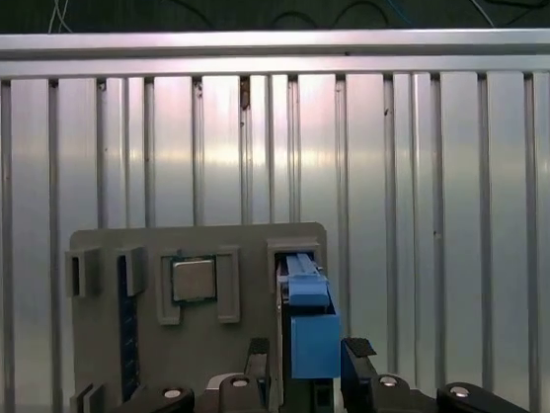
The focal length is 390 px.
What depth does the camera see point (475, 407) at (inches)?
about 4in

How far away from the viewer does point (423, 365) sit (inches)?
about 13in

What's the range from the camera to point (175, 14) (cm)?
about 117cm

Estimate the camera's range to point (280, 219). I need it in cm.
about 32cm

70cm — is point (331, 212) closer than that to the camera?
yes

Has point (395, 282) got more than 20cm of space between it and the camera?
yes

